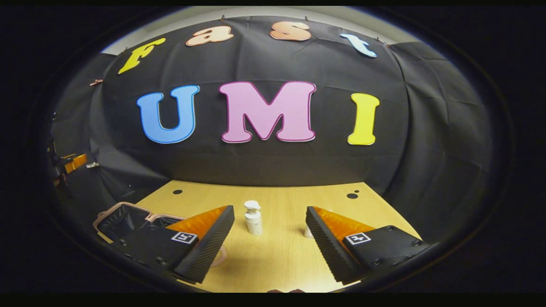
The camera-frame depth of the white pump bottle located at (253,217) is 34.4 centimeters.
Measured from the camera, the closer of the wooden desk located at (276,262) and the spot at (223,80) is the wooden desk located at (276,262).
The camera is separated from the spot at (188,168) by 61.8 centimeters.
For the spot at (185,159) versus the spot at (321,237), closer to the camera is the spot at (321,237).
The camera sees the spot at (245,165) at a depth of 61.9 centimeters.
